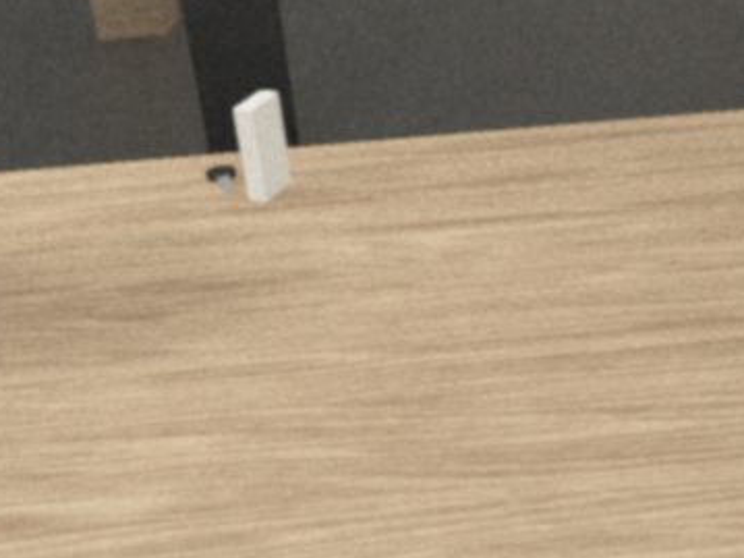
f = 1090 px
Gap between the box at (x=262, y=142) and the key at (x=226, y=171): 1.5 centimeters
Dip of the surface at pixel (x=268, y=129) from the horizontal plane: 90°
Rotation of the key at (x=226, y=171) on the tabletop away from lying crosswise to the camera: 67°
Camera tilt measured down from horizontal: 28°
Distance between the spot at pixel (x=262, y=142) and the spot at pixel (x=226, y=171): 6.0 centimeters
